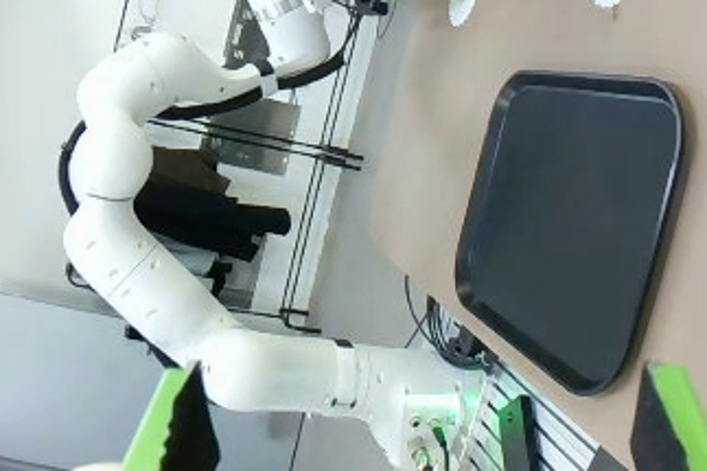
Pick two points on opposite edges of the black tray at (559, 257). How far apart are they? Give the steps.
True span ~ 26.3 cm
Edge pixels: (533, 359), (603, 78)
Span in pixels = sqrt((603 - 533)**2 + (359 - 78)**2) = 290 px
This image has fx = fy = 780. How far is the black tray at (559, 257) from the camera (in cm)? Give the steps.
Distance = focal length * true span / span in pixels = 780 * 26.3 / 290 = 70.7 cm
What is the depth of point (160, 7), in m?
4.37
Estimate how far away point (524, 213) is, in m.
0.78
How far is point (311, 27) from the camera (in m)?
1.23
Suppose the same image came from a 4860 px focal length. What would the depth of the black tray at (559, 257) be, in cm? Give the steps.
Distance = focal length * true span / span in pixels = 4860 * 26.3 / 290 = 440.8 cm
